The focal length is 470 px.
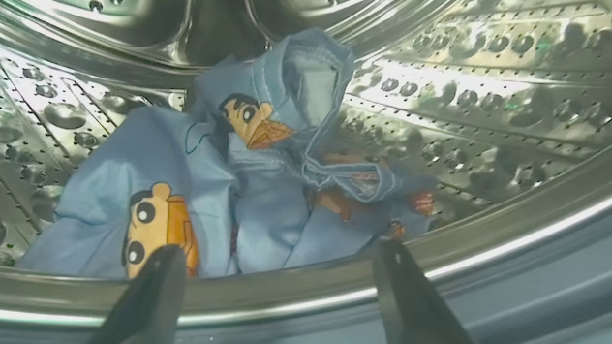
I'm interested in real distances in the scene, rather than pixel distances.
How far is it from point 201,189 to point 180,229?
0.081ft

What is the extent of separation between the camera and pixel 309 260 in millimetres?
189

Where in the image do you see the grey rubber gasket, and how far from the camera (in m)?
[602,265], 0.129 m

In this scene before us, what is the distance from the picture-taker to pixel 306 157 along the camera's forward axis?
23.4 centimetres

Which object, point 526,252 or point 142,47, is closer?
point 526,252

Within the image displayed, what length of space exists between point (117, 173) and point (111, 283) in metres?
0.062

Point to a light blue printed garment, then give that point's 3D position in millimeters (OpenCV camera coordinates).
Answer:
[243,171], at (-31, 0, 232)

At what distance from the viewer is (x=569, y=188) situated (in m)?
0.151

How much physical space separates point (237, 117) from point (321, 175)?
1.96 inches

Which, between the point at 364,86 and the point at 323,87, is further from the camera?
the point at 364,86

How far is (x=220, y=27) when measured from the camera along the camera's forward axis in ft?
1.229

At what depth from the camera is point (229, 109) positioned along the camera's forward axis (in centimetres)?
23.6

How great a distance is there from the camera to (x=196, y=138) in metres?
0.227

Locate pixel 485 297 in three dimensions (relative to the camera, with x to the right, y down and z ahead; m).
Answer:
(0.052, 0.037, 0.139)

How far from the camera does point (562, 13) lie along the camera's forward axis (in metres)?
0.292

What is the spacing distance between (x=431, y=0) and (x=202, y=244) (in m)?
0.274

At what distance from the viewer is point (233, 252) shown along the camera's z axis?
197 millimetres

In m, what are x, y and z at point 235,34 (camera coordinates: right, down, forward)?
(-0.057, -0.108, 0.380)

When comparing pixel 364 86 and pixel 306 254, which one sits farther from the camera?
pixel 364 86
